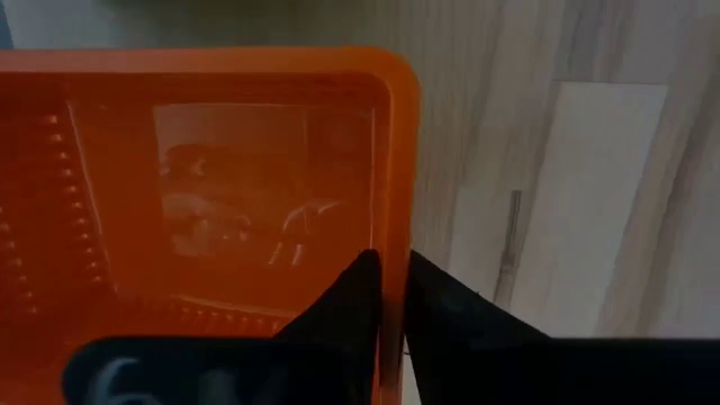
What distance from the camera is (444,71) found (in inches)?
6.43

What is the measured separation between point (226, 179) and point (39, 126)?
8.8 cm

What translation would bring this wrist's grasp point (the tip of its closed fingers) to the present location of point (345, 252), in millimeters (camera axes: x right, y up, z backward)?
(-18, -4, -74)

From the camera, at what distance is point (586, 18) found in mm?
147

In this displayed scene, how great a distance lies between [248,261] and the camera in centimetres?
19.4

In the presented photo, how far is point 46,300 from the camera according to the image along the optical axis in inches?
7.12

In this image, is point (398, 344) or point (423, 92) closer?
point (398, 344)

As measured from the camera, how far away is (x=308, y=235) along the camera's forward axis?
0.185m

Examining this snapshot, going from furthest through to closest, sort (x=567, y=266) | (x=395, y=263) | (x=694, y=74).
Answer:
(x=567, y=266), (x=694, y=74), (x=395, y=263)

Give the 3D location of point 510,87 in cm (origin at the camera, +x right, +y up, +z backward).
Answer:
(6.5, 5.3, -16.1)

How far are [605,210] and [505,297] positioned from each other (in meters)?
0.065

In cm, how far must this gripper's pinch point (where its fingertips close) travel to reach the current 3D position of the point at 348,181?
7.1

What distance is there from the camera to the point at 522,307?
0.634 feet

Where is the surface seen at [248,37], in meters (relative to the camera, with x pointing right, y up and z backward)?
(-0.055, 0.081, -0.175)

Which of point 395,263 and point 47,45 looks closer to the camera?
point 395,263

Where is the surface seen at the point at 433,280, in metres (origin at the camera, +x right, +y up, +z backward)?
(0.016, -0.017, -0.083)

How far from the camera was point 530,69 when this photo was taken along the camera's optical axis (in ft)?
0.515

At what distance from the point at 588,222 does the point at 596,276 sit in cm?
3.0

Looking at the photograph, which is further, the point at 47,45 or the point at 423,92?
the point at 47,45

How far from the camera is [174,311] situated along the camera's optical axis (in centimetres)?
20.2

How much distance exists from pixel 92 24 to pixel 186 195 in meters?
0.101

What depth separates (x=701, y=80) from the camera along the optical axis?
14.7 centimetres

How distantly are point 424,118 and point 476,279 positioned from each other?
3.49 inches

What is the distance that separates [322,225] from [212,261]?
67 millimetres

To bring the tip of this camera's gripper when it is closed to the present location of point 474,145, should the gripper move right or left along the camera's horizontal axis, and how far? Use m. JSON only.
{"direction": "right", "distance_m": 0.042}

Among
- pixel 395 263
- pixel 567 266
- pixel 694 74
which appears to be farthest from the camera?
pixel 567 266

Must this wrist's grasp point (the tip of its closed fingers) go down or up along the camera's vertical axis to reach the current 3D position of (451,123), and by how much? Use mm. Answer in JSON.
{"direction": "up", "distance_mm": 58}
